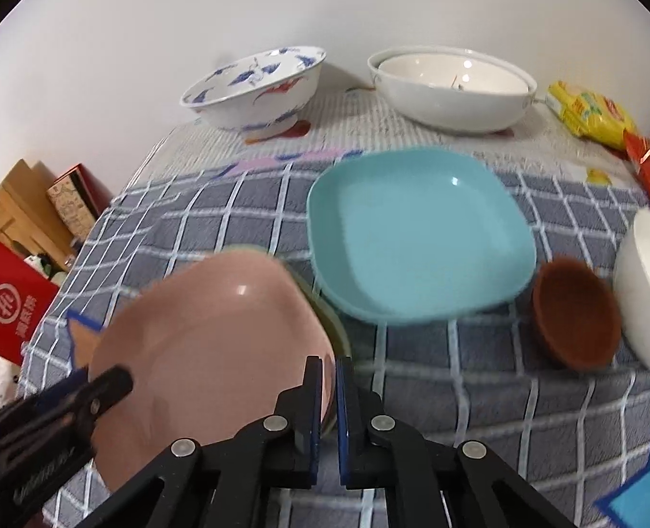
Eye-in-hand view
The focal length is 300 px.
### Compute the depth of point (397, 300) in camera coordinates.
Roughly 175 mm.

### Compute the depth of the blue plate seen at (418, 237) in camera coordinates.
Roughly 199 mm.

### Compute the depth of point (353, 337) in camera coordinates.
Roughly 159 mm.

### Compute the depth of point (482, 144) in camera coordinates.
Roughly 255 mm.

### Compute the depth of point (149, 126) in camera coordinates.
Roughly 442 mm.

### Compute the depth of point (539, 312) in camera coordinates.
Roughly 125 mm.

